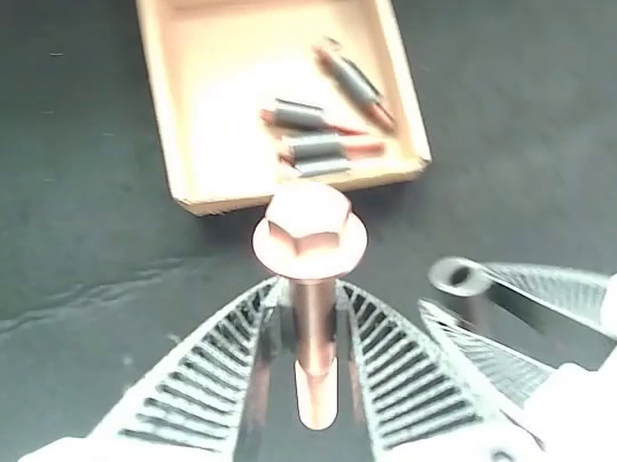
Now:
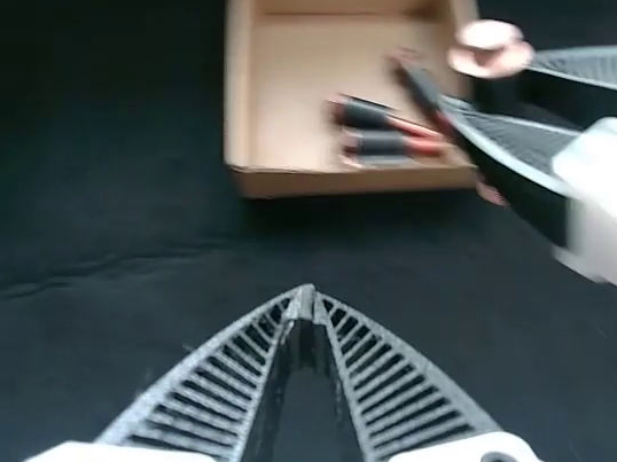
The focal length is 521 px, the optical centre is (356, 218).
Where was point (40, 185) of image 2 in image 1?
out of view
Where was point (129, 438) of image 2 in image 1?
on the gripper
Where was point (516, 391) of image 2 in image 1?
hidden
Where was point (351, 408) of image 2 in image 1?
on the gripper
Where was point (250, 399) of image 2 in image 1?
on the gripper
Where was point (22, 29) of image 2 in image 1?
out of view
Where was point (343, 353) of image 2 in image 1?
on the gripper
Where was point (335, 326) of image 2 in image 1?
on the gripper
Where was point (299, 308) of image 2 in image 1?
on the gripper
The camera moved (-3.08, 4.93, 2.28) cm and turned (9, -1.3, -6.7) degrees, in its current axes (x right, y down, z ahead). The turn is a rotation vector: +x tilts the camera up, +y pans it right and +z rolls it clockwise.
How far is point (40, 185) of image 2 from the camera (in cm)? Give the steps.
In image 1: out of view, so can't triangulate
Depth ≈ 28.6 cm
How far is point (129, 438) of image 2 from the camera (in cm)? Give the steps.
In image 1: it moves with the camera, so can't triangulate
Depth ≈ 8.0 cm
